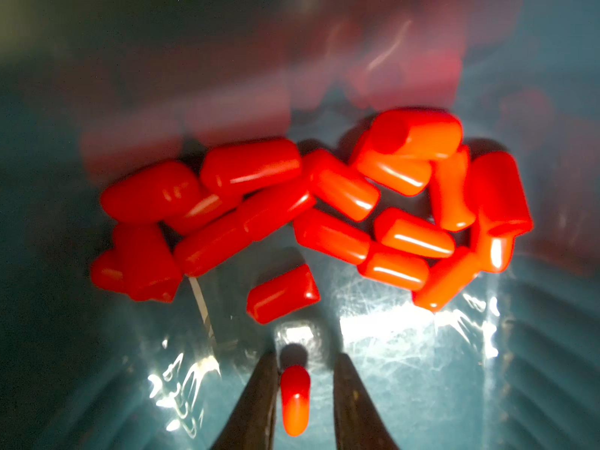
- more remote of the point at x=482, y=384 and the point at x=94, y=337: The point at x=482, y=384
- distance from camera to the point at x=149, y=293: 7.0 centimetres
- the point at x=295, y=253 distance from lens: 8.4 centimetres
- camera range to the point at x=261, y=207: 7.0 centimetres
